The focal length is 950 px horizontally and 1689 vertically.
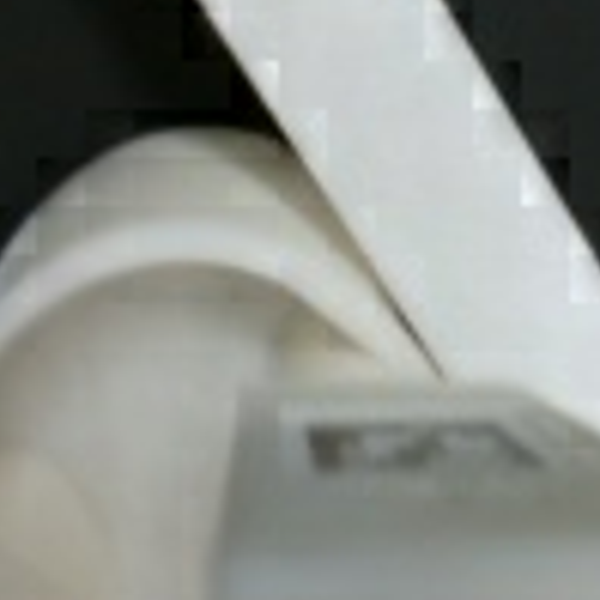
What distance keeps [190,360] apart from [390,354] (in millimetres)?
38

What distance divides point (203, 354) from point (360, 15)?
4.7 centimetres

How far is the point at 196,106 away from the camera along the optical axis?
0.504ft

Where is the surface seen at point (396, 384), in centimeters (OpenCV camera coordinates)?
(1.3, 0.7, 13.2)

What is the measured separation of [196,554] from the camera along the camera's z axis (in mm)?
161

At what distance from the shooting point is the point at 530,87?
0.154m

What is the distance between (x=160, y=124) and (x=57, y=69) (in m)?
0.016

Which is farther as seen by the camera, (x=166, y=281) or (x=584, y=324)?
(x=166, y=281)

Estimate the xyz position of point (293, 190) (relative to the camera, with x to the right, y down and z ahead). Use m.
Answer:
(-0.001, -0.009, 0.141)

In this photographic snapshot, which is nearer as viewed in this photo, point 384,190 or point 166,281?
point 384,190

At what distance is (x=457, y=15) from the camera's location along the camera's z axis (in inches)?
5.97

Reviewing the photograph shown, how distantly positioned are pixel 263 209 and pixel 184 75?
0.026 metres

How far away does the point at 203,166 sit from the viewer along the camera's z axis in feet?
0.466

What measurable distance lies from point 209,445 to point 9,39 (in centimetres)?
4.7

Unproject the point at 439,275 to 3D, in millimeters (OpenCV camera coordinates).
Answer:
(19, -2, 127)

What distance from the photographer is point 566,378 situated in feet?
0.426

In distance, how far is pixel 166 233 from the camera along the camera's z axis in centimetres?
12.8

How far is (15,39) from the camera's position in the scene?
0.152 m

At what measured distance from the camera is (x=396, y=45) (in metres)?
0.122
